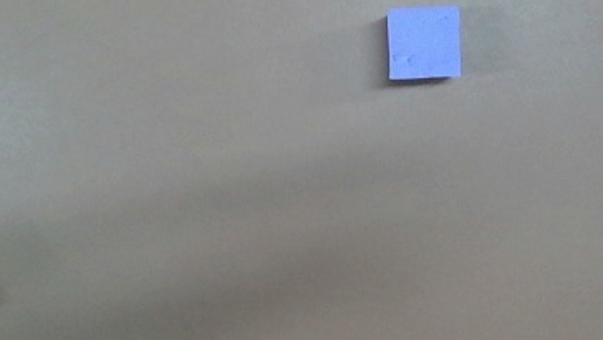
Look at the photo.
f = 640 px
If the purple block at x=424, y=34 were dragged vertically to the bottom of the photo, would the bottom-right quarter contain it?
yes
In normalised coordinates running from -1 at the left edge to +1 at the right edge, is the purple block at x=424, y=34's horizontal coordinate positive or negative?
positive
